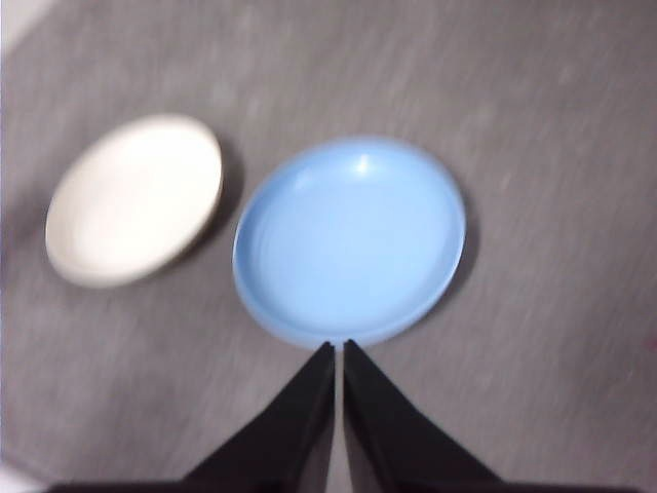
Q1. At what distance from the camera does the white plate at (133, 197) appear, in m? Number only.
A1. 0.497

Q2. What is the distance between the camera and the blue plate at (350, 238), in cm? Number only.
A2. 40.6

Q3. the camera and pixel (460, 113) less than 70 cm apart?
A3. Yep

